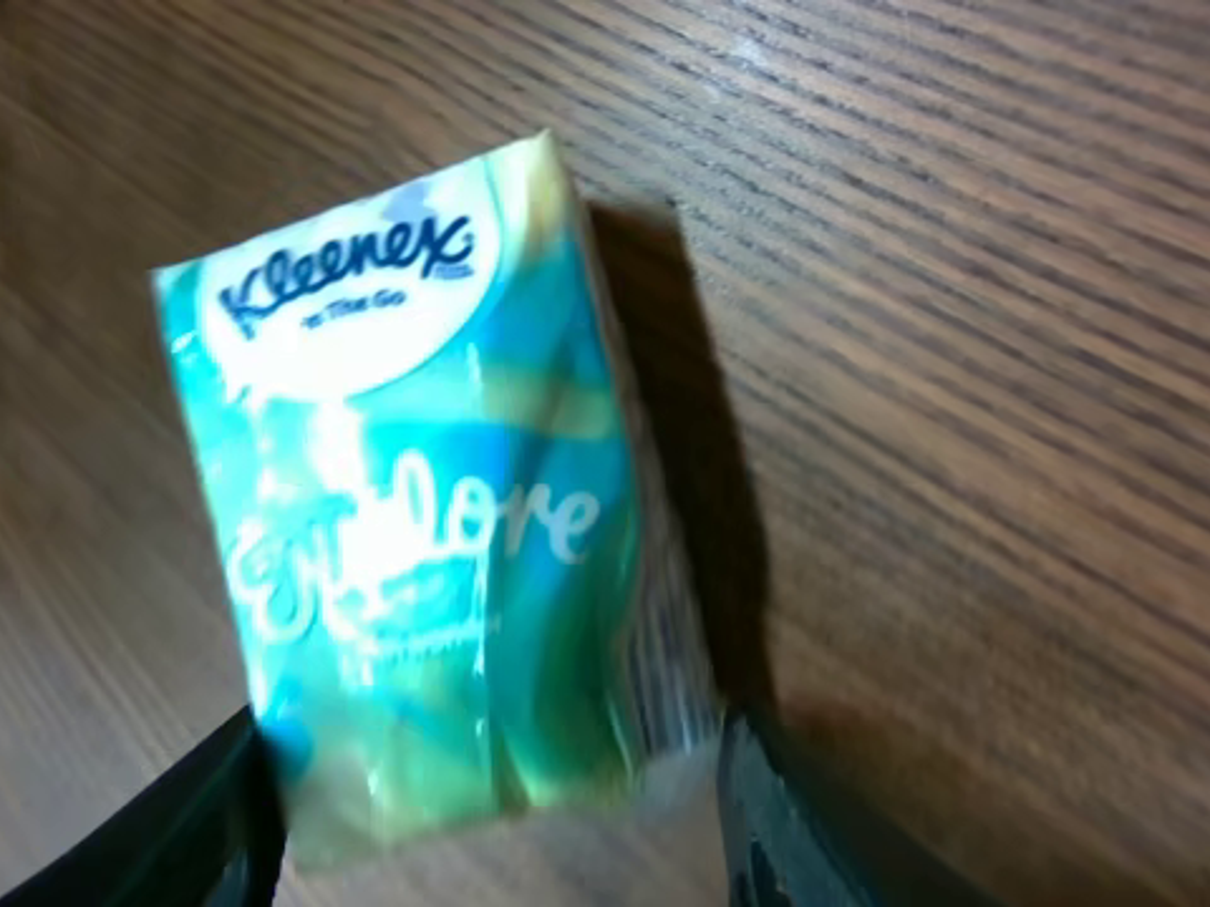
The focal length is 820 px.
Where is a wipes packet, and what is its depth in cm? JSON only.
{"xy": [467, 618], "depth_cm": 8.1}
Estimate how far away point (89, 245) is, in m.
0.175
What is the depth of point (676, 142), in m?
0.103
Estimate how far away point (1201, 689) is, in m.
0.080
